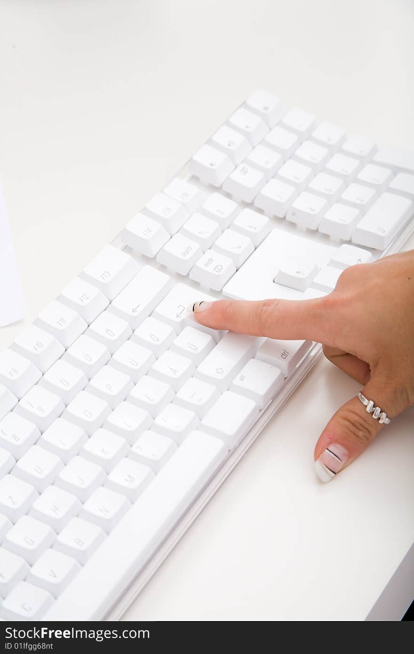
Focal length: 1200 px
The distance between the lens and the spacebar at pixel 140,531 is 51.3 centimeters.
